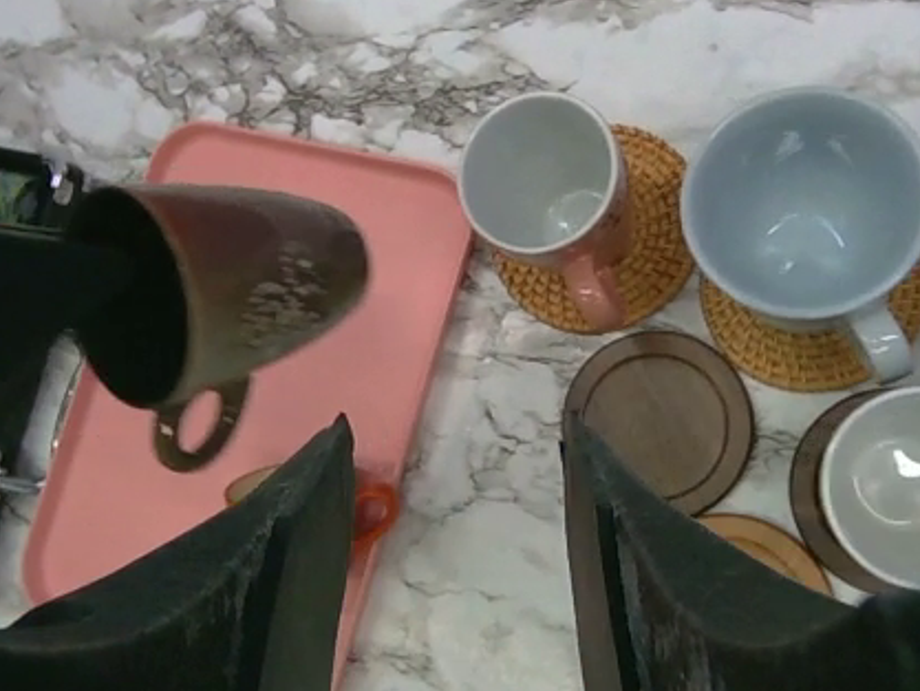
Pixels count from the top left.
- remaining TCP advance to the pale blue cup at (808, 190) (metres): 0.20
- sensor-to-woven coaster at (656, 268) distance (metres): 0.42
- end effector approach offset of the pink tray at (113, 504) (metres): 0.17
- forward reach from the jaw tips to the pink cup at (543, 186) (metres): 0.23
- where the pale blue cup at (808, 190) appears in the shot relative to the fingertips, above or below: above
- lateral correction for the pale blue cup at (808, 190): right
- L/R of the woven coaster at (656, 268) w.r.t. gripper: right
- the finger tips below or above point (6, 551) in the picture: above
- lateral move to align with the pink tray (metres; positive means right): -0.22
